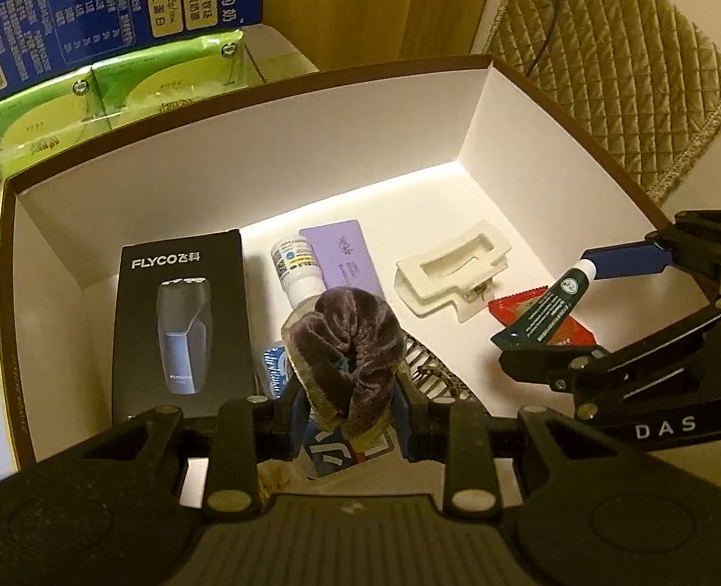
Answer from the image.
The nearer to the camera, of the brown velvet scrunchie at (344,349) and the spot at (81,21), is the brown velvet scrunchie at (344,349).
The estimated distance from the spot at (430,340) to the brown velvet scrunchie at (344,349) is 5.6 in.
As the crow flies, the spot at (165,307) to the spot at (81,21) is 9.4 in.
The scene depth at the spot at (166,155) is 8.3 in.
Looking at the spot at (294,351) and the spot at (430,340), what sits nearer the lens is the spot at (294,351).
The distance between the lens and the spot at (624,185) is 8.8 in.
